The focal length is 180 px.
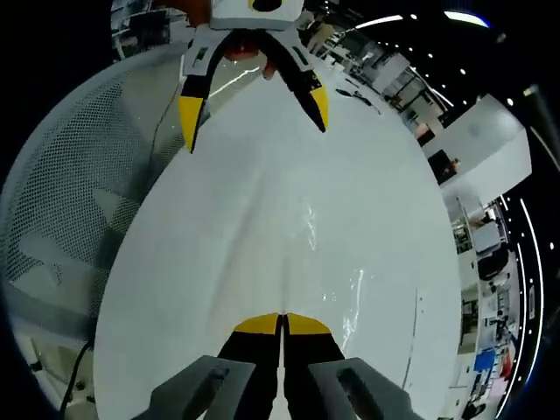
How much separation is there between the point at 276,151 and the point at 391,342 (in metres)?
0.44

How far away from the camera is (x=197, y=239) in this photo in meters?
0.20

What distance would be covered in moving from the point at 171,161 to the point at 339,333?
357 mm

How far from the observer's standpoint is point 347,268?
0.28 m

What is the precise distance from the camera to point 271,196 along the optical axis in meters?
0.27

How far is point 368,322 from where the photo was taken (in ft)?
0.86

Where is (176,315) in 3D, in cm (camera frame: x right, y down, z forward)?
(-11.5, 10.0, 16.2)

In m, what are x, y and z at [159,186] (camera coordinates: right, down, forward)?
(-0.162, -0.051, 0.204)

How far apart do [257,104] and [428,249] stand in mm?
652

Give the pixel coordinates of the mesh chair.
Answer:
(61, 227)

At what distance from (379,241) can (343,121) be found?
407 millimetres

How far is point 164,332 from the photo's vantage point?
147mm

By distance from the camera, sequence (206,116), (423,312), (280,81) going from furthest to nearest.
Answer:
(280,81)
(423,312)
(206,116)

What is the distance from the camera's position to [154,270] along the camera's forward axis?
169 millimetres

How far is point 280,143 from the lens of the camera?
329mm

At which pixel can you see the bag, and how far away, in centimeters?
[341, 297], 25.7 centimeters

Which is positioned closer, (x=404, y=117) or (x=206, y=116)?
(x=206, y=116)

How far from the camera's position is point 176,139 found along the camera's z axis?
0.24 metres

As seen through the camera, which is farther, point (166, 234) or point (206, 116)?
point (206, 116)
